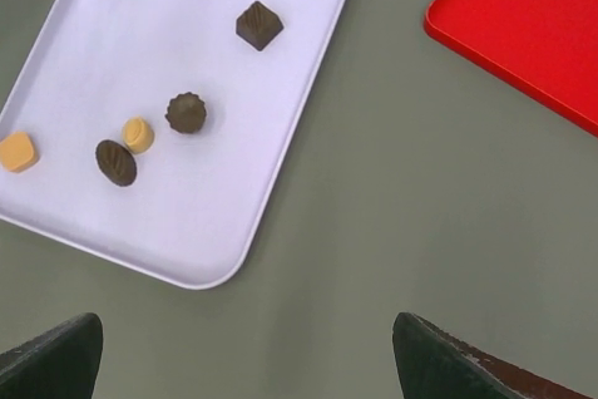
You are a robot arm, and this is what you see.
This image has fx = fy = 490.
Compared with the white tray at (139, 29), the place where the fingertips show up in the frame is lower.
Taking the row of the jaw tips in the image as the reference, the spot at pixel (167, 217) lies above it.
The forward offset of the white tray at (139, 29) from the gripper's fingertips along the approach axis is 30.6 cm.
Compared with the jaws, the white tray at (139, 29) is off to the left.
